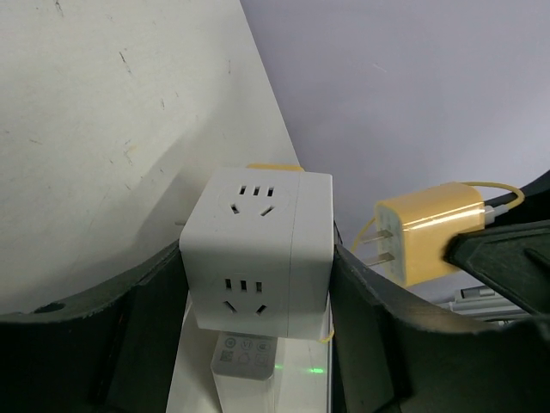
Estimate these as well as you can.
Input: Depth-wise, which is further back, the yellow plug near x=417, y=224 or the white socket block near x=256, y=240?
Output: the yellow plug
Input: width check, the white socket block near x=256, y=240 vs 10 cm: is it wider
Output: no
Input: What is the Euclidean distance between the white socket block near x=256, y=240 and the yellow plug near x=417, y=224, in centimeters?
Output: 7.6 cm
